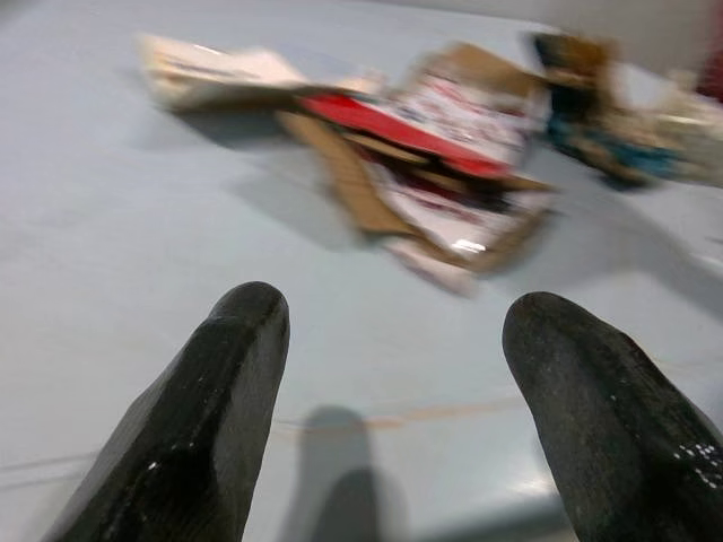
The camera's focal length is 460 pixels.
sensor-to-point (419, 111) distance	27.8 cm
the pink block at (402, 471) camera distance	Not in view
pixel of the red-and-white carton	(452, 148)
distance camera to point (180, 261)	17.0 cm
